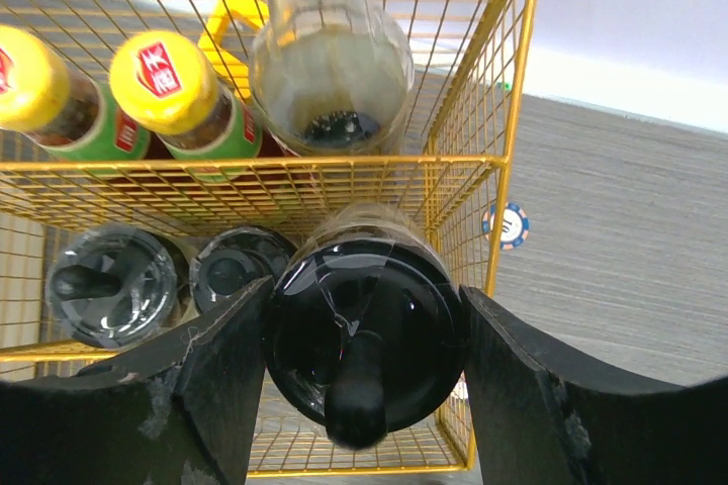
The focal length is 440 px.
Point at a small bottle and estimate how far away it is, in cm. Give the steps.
Location: (171, 93)
Edge pixels: (159, 135), (222, 83)
Span in the image = √((222 − 159)² + (135 − 83)²) = 82 px
Physical span ≈ 2.9 cm
Depth = focal length × physical span / span in the image = 440 × 2.9 / 82 = 15.6 cm
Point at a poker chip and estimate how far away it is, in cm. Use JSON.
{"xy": [516, 224], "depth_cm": 37.4}
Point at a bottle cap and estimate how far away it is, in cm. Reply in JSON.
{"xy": [7, 73], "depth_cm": 14.1}
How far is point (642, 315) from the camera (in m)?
0.369
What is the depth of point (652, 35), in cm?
33.2
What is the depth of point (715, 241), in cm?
37.9
